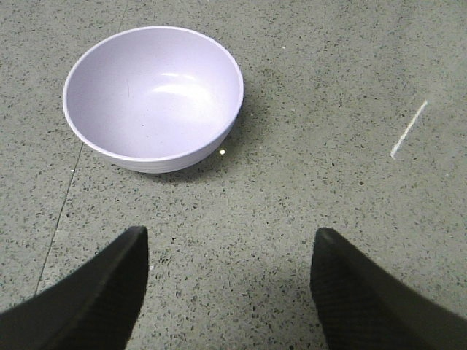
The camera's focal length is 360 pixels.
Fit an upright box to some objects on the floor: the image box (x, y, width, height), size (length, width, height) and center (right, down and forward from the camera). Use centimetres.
1. light purple bowl: [63, 26, 181, 147]; [13.0, 12.8, 5.8]; [-5.9, -5.2, 29.5] cm

